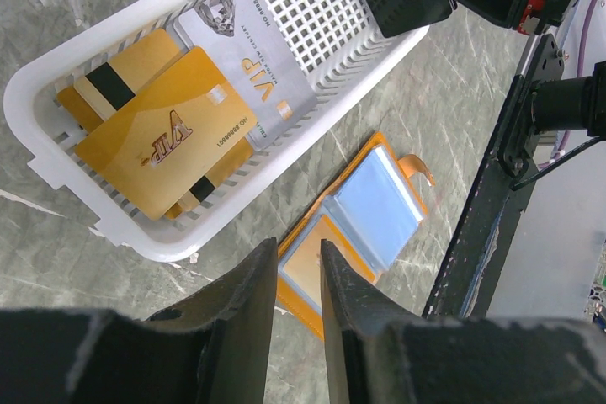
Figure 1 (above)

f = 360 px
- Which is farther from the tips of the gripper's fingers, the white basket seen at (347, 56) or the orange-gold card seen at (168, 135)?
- the white basket
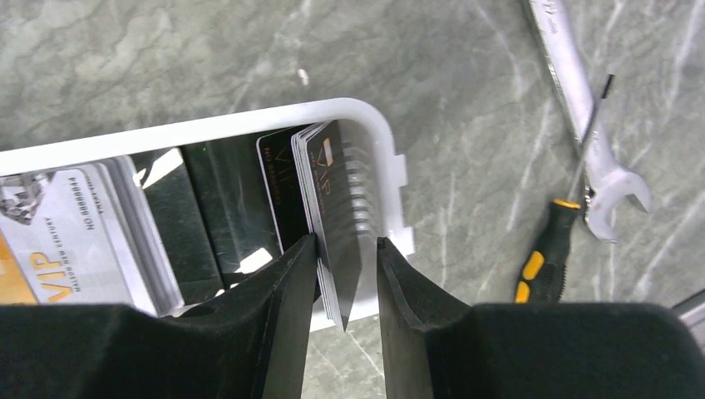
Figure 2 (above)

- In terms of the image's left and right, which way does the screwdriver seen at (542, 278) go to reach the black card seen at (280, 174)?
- left
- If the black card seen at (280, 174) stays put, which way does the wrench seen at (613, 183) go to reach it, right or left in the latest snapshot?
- left
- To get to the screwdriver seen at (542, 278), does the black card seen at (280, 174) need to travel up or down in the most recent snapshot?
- down
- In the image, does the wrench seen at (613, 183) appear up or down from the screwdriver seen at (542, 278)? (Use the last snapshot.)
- up
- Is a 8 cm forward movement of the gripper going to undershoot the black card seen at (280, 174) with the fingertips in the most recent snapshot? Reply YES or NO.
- NO
